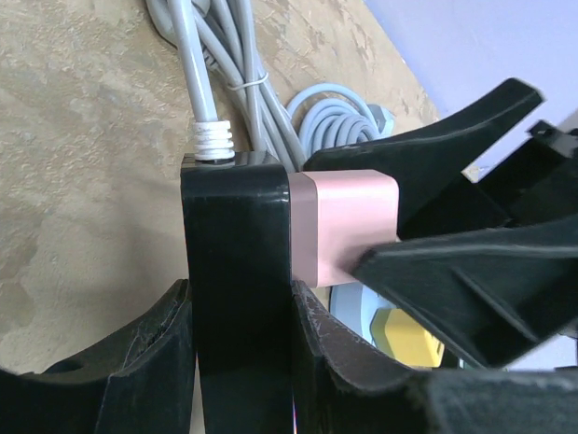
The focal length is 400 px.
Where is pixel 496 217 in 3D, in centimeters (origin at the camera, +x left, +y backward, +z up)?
(-9.5, -18.8, 0.0)

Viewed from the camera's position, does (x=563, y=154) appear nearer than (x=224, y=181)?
No

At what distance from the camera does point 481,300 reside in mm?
152

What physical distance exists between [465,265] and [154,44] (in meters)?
0.19

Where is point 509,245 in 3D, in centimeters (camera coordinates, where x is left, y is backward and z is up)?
(-7.4, -13.8, -0.9)

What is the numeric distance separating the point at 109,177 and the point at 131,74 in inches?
2.24

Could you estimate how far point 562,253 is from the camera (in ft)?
0.45

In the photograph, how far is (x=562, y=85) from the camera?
58.8cm

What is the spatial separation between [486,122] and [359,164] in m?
0.07

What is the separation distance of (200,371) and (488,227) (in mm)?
143

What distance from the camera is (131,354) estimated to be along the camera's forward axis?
77 millimetres

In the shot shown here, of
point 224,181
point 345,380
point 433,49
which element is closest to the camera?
point 345,380

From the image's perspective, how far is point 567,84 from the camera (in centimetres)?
58.5

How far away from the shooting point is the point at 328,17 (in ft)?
1.26

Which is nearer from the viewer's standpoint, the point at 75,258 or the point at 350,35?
the point at 75,258

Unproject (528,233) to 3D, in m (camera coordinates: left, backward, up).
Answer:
(-0.082, -0.141, -0.006)

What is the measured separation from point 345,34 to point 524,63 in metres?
0.29

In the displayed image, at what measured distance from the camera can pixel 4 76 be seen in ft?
0.50

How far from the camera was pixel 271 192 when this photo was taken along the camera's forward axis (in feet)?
0.37

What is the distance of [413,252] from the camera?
0.14 metres

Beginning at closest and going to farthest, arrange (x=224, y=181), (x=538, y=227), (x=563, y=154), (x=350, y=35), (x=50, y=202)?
(x=224, y=181) → (x=538, y=227) → (x=50, y=202) → (x=563, y=154) → (x=350, y=35)

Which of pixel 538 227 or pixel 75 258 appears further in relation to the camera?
pixel 75 258

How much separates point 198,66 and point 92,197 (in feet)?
0.30
